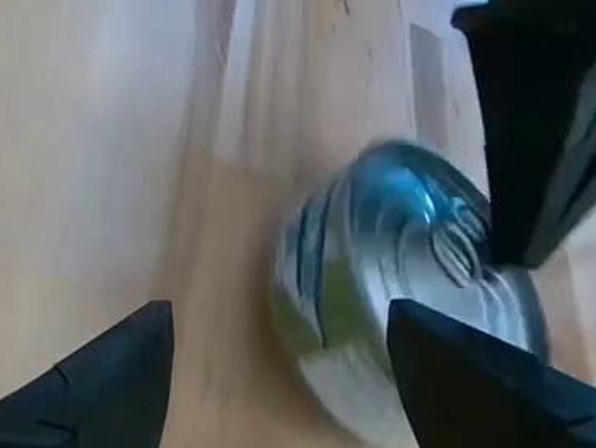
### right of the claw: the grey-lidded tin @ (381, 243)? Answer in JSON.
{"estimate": true}

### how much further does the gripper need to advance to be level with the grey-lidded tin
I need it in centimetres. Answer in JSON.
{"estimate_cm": 3.6}

